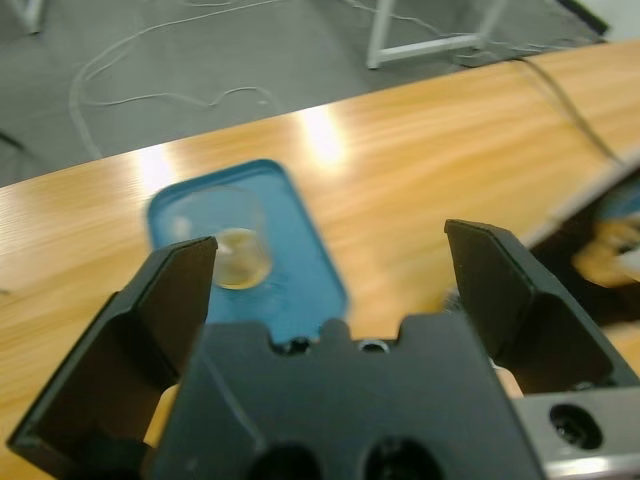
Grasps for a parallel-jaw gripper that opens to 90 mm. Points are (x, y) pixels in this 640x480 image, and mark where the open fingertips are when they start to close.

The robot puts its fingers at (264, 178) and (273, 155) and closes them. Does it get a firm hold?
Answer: Yes

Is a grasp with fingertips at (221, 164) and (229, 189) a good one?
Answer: Yes

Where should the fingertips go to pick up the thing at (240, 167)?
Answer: [[234, 160], [243, 185]]

